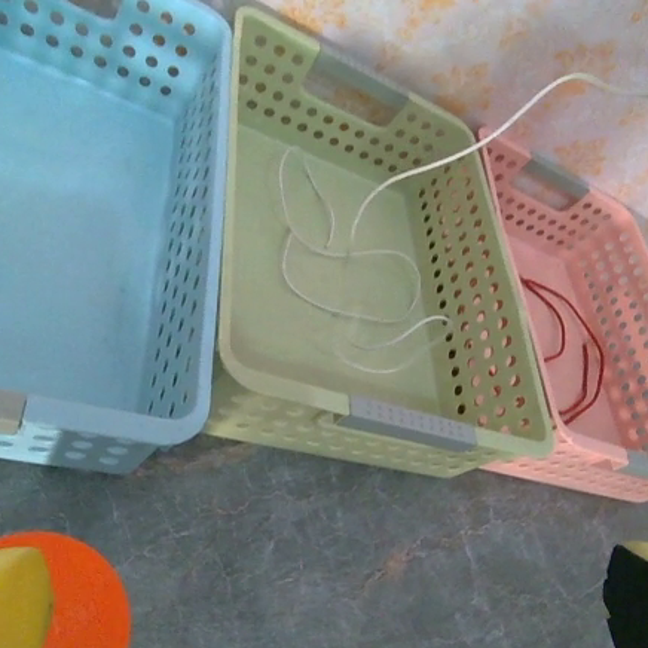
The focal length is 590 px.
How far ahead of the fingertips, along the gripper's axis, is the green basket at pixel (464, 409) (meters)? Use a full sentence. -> The green basket at pixel (464, 409) lies ahead of the gripper tips, along the gripper axis, by 0.284 meters.
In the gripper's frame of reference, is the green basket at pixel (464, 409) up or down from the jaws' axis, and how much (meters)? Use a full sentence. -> In the end effector's frame, the vertical correction needed to align with the green basket at pixel (464, 409) is 0.138 meters down.
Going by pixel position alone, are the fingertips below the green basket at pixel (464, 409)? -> Yes.
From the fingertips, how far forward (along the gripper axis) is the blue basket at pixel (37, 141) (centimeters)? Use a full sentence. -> The gripper's remaining advance to be level with the blue basket at pixel (37, 141) is 29.9 centimeters.
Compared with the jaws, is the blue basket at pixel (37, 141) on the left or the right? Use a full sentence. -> With the gripper as reference, the blue basket at pixel (37, 141) sits to the left.
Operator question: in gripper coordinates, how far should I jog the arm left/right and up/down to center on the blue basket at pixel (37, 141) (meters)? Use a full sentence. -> To line the gripper up with the blue basket at pixel (37, 141) in its own frame, it should move 0.174 meters left and 0.037 meters up.
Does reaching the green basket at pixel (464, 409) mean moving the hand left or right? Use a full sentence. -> Relative to the end effector, the green basket at pixel (464, 409) falls on the right.
